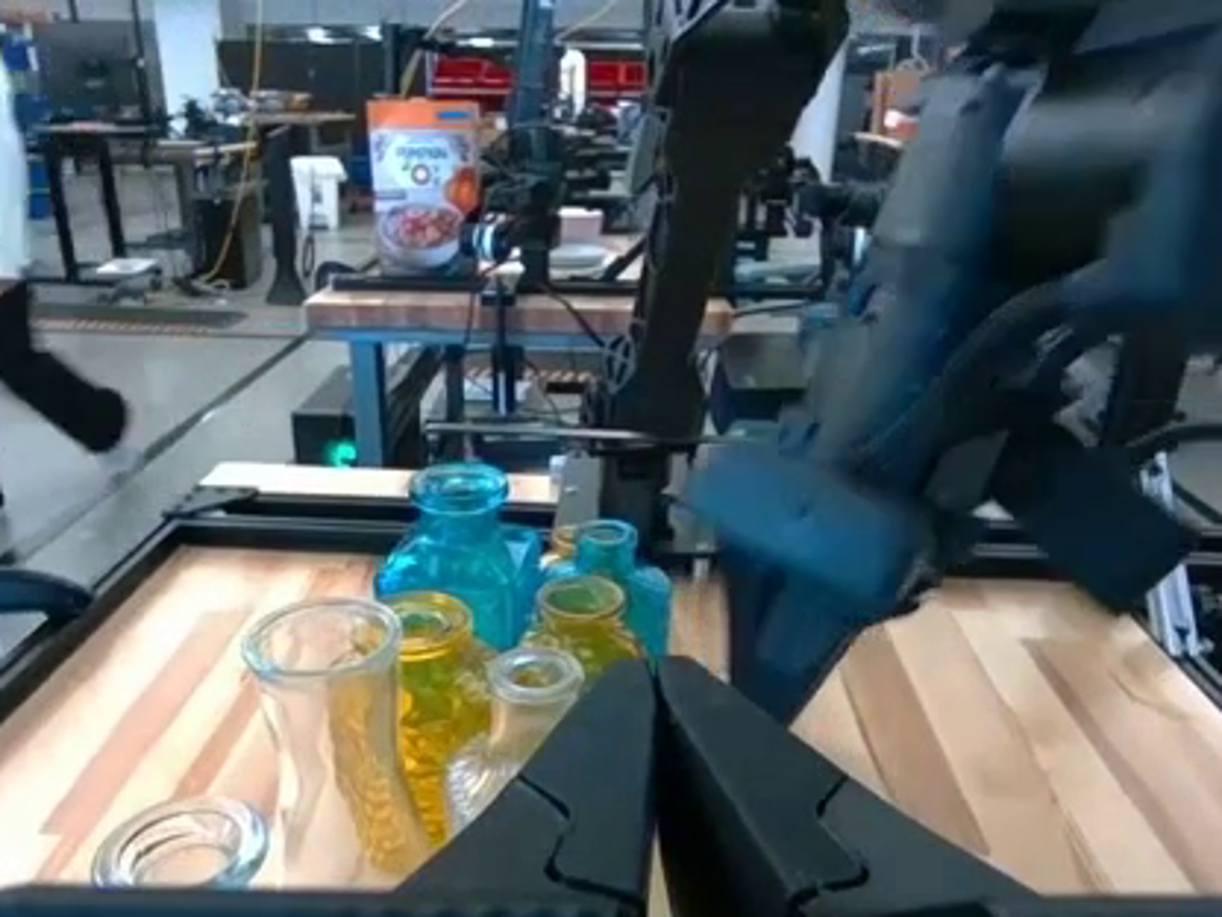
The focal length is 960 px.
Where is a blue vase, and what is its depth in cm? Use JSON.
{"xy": [603, 556], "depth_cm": 43.0}
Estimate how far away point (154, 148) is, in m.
5.202
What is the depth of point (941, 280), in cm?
24.8
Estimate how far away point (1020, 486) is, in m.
0.265
